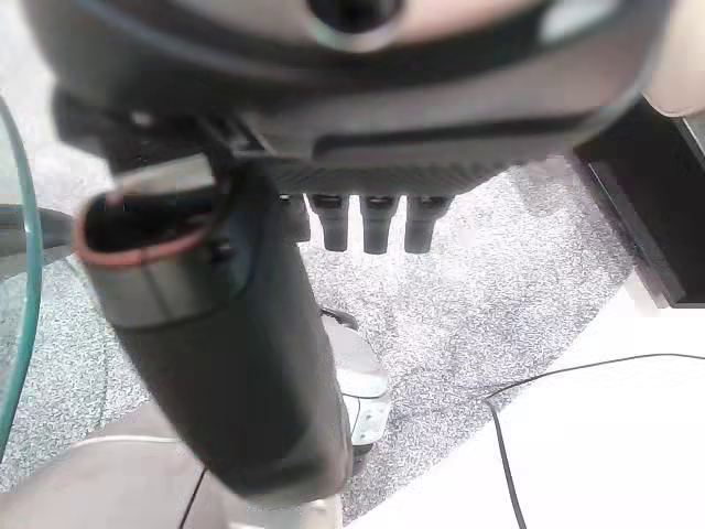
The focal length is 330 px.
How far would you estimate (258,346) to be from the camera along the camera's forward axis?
6.5cm

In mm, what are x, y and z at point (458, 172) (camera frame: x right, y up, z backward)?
(24, 23, -74)

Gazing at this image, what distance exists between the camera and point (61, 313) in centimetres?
59.6

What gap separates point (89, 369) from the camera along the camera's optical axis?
0.59 meters

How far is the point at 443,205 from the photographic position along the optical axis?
133 millimetres

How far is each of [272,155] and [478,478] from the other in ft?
2.27

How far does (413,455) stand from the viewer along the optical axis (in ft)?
1.92

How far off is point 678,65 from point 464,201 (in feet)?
1.08

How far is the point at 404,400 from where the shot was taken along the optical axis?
0.60 metres

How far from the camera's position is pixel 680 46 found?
41.4 centimetres

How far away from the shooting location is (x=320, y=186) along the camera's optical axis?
7.9cm

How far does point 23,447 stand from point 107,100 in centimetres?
81.4

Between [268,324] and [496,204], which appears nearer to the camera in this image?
[268,324]

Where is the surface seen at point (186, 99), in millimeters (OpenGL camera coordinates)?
(-24, 26, -49)

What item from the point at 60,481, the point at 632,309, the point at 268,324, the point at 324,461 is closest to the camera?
the point at 268,324

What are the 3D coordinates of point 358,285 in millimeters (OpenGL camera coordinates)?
(12, -19, -615)

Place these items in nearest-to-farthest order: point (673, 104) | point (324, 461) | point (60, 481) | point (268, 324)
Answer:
1. point (268, 324)
2. point (324, 461)
3. point (60, 481)
4. point (673, 104)

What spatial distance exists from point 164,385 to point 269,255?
31 millimetres

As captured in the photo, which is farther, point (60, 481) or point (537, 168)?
point (537, 168)

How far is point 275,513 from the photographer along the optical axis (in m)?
0.14

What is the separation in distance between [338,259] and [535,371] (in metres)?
0.42

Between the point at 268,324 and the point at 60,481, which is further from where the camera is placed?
the point at 60,481

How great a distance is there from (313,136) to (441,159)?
2.4 cm
